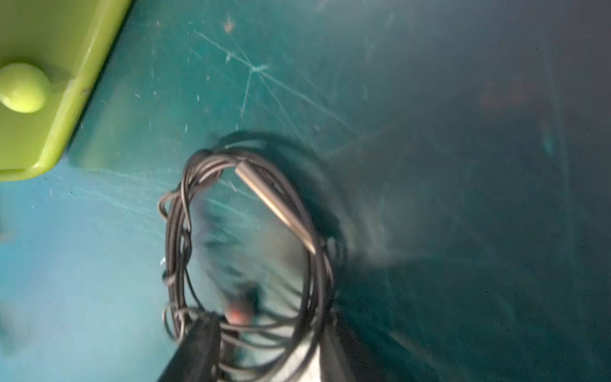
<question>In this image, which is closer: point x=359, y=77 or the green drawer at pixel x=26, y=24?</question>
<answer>point x=359, y=77</answer>
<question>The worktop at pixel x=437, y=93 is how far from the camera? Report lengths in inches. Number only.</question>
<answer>3.2</answer>
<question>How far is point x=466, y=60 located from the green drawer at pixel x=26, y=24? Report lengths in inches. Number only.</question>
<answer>7.3</answer>
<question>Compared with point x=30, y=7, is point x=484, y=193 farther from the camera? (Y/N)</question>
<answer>N</answer>
